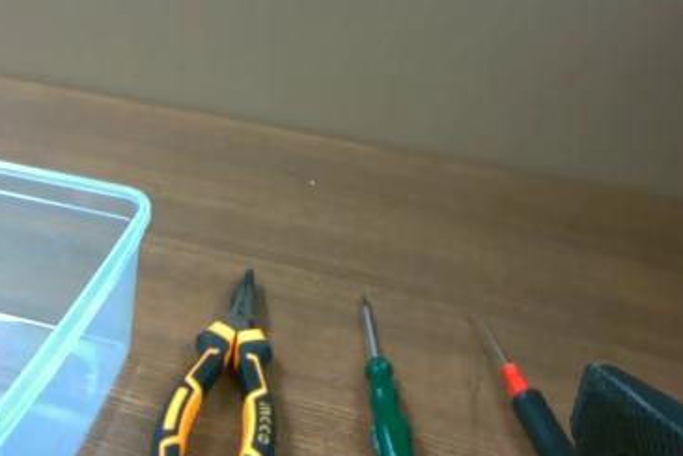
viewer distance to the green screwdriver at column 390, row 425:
11.6 inches
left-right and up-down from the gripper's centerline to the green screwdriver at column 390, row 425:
right 2.0 inches and down 6.5 inches
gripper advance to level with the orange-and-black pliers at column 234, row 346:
7.5 inches
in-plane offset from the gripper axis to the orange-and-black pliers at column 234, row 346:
left 1.1 inches and down 6.1 inches
